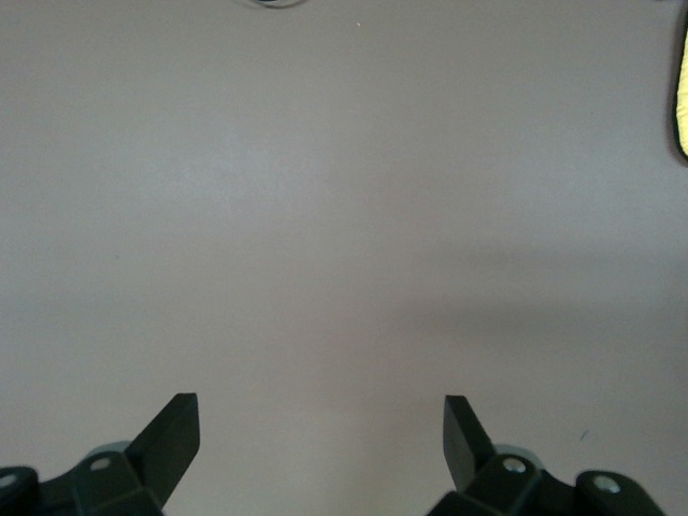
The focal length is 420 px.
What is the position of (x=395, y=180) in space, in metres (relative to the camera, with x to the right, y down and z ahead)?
(0.067, -0.117, 0.590)

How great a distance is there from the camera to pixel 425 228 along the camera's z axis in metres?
0.596

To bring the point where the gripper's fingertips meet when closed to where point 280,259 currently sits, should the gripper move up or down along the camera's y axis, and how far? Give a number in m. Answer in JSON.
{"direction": "up", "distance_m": 0.067}

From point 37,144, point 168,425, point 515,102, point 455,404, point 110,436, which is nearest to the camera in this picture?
point 168,425

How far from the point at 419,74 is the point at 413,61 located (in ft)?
0.064

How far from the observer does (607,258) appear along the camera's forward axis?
590mm

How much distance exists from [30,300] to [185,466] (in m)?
0.667

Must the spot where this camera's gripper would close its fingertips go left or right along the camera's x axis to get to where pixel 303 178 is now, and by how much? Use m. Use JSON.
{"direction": "left", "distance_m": 0.052}

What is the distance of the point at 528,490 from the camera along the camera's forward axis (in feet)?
0.319

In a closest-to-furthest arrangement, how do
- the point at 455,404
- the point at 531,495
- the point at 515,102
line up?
the point at 531,495, the point at 455,404, the point at 515,102

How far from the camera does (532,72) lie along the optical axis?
564 mm

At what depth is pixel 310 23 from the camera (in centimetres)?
57.0

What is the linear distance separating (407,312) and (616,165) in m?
0.355

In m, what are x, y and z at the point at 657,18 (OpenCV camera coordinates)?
(0.409, -0.322, 0.547)

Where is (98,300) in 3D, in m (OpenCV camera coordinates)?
(-0.383, 0.058, 0.637)

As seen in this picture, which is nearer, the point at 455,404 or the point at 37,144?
the point at 455,404

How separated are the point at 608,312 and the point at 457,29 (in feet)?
1.488

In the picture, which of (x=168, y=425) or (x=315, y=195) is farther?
(x=315, y=195)

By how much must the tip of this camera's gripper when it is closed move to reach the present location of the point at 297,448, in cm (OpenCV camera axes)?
(-6.8, 23.0, 48.7)

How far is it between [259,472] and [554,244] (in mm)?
568

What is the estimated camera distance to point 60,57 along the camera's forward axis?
23.36 inches

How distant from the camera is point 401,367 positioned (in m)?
0.625

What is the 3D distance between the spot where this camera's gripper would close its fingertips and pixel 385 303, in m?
0.454

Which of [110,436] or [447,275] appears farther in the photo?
[110,436]

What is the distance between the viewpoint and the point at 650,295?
23.39 inches

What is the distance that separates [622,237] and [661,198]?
0.072 m

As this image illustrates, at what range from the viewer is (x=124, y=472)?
103 mm
